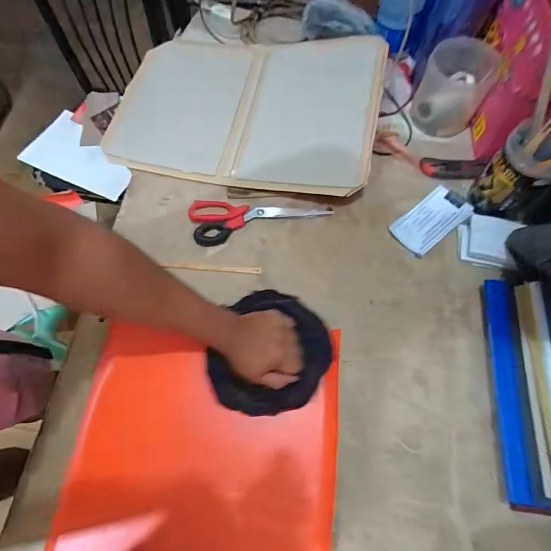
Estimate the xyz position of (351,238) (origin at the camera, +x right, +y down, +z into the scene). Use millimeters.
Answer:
(125, -60, 577)

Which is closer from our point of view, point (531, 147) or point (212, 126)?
point (531, 147)

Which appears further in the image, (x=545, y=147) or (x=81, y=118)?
(x=81, y=118)

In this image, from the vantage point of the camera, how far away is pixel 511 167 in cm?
51.4

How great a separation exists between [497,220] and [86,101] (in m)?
1.266

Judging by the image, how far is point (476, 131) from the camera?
2.011 feet

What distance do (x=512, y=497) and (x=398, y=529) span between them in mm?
142

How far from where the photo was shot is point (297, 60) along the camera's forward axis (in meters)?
0.690

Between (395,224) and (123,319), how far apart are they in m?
0.430

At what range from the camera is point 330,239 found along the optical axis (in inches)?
22.73

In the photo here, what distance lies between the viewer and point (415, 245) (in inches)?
22.13

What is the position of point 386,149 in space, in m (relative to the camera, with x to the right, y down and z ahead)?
(0.202, -0.229, 0.638)

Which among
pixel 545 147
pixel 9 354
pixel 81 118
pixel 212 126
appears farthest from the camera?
pixel 81 118

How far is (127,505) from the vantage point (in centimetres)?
44.2

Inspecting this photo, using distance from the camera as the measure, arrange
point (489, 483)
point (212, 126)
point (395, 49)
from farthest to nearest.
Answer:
point (212, 126), point (395, 49), point (489, 483)

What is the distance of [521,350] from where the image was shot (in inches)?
18.89

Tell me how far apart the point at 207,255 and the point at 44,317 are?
1.983 feet

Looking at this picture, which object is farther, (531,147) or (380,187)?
(380,187)

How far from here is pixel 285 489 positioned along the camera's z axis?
447 millimetres

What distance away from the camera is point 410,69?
2.277 ft

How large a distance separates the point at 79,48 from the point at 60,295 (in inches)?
45.34

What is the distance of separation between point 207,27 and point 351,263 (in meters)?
0.623

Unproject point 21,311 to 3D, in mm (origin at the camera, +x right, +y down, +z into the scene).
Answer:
(-634, 89, 878)
